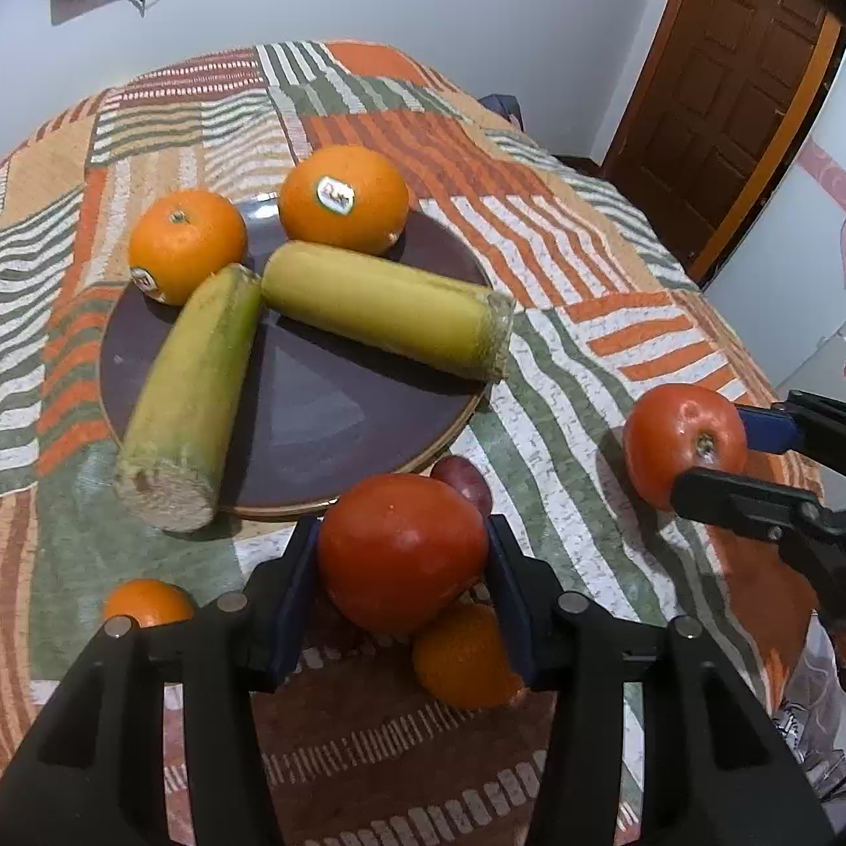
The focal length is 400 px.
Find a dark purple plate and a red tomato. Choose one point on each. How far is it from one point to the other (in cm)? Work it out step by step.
Dark purple plate: pixel (305, 407), depth ≈ 16.2 cm
Red tomato: pixel (401, 558), depth ≈ 9.2 cm
Offset across the image ≈ 5.5 cm
Depth offset = 16.2 − 9.2 = 7.0 cm
Straight-line distance = √(offset across the image² + depth offset²) = √(5.5² + 7.0²) = 8.9 cm
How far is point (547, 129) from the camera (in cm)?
145.1
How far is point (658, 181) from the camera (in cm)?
139.6
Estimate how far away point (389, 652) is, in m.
0.120
